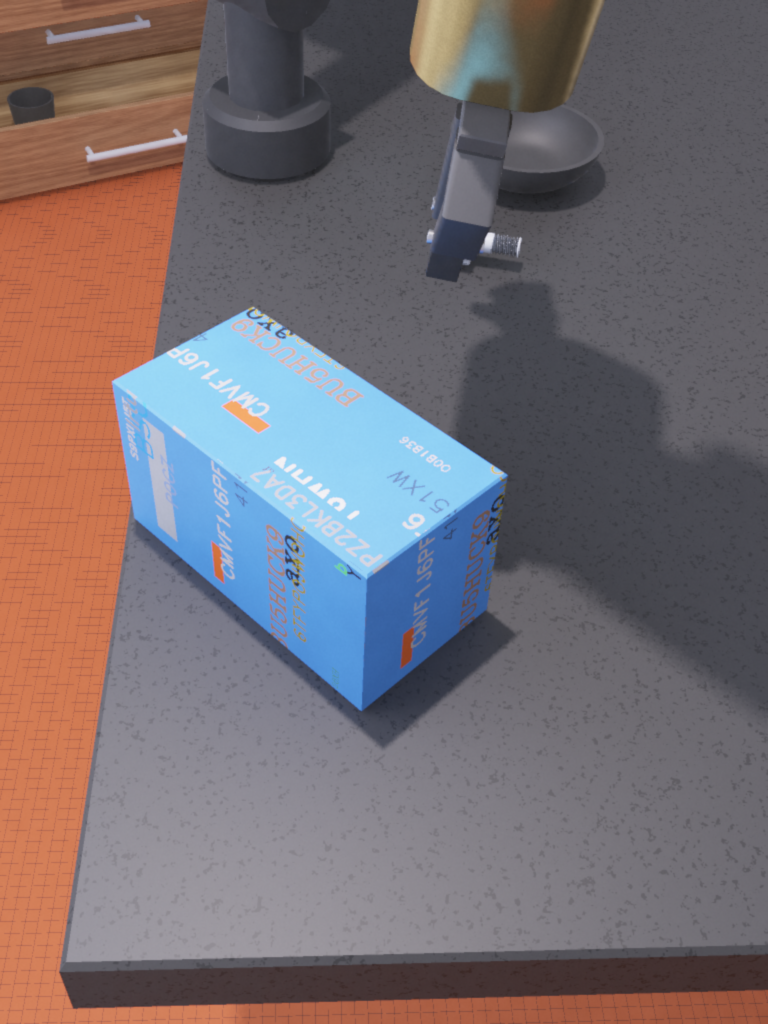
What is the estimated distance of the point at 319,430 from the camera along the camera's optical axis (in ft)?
1.28

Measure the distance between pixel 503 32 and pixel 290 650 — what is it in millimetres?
212

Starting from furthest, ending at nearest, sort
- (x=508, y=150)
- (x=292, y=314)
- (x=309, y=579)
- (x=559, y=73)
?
(x=508, y=150), (x=292, y=314), (x=309, y=579), (x=559, y=73)

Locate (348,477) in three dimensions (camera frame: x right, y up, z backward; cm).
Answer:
(-1.1, 1.1, -37.6)

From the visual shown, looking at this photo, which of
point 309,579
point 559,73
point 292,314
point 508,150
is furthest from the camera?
point 508,150

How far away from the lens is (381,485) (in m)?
0.37

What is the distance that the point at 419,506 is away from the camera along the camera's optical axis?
36.8 cm

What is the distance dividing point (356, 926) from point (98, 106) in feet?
6.36

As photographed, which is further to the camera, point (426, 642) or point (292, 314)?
point (292, 314)

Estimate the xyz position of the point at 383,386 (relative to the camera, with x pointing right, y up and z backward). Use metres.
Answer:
(0.000, 0.055, -0.517)

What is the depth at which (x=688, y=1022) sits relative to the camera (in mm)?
1009

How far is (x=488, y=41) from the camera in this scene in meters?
0.34

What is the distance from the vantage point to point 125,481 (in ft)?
4.74

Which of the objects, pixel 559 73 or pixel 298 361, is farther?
pixel 298 361

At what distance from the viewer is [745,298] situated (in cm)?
57.4

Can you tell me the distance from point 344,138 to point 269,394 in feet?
1.04

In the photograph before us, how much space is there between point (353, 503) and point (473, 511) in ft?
0.13

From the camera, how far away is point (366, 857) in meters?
0.36

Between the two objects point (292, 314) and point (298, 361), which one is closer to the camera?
point (298, 361)

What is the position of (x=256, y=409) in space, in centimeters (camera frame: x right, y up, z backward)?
(-4.3, 3.5, -39.7)

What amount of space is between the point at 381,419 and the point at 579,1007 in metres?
0.79

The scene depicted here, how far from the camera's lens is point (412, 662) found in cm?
40.5

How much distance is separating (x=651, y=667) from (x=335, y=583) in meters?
0.12
